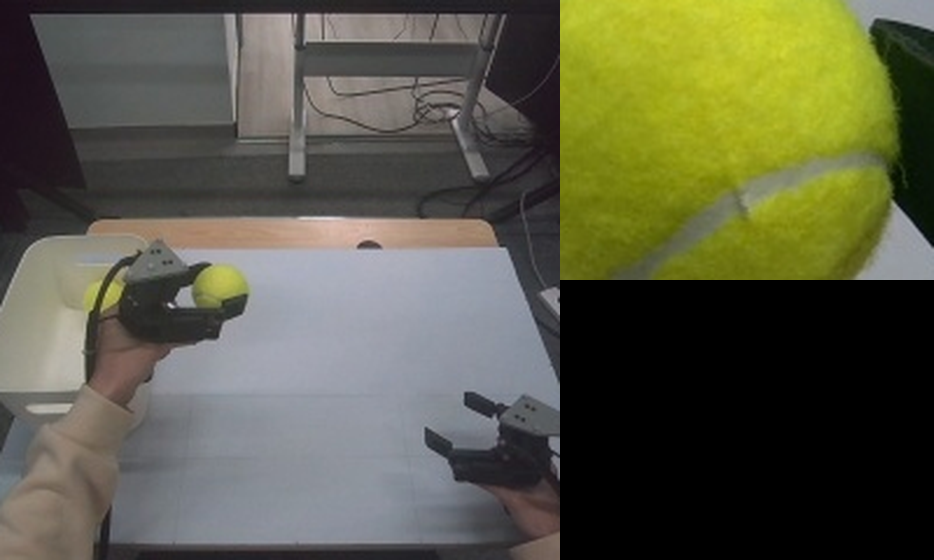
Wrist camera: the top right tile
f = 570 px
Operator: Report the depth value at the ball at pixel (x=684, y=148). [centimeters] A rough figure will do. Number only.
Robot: 6
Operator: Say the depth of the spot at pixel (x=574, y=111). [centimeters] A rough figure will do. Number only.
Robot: 6
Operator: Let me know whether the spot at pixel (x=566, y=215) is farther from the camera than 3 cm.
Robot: Yep
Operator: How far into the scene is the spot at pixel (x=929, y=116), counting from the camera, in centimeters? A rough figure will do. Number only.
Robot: 9
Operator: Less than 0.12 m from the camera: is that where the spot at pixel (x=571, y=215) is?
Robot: Yep
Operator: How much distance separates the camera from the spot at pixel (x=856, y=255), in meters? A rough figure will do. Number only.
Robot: 0.08
